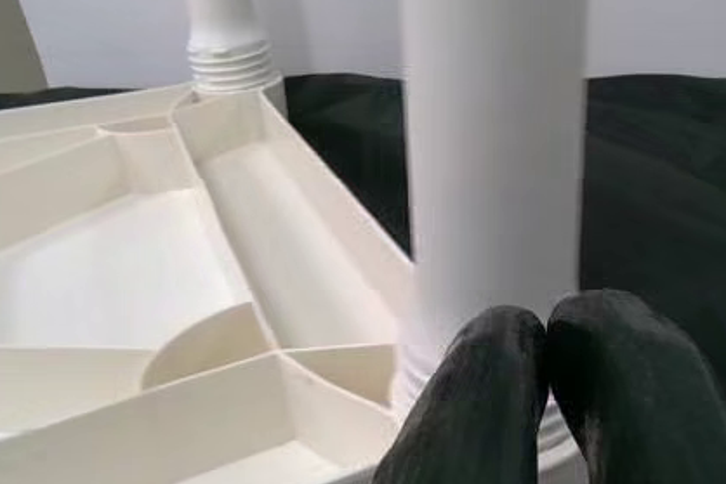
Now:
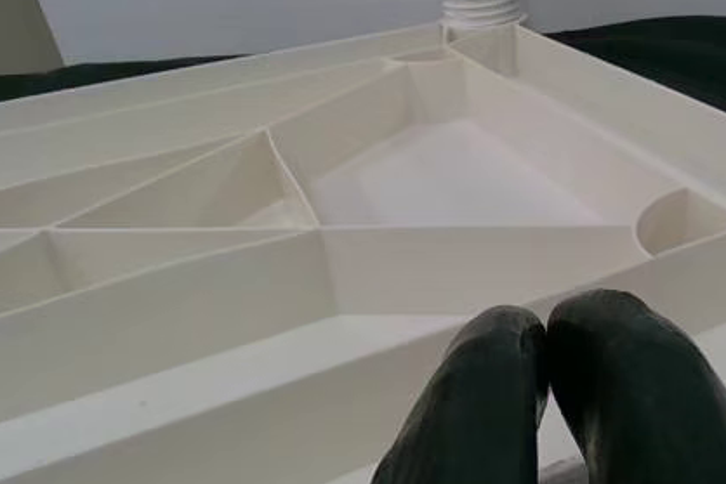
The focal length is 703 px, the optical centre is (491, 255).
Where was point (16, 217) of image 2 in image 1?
out of view
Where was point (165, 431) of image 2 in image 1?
out of view
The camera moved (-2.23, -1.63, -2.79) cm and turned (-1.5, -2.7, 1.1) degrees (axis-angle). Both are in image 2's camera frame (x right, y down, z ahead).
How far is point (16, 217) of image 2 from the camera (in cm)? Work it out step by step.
Same point in image 1: out of view, so can't triangulate
Depth ≈ 27.1 cm
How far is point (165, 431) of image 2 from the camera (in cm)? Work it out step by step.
Same point in image 1: out of view, so can't triangulate
Depth ≈ 15.5 cm
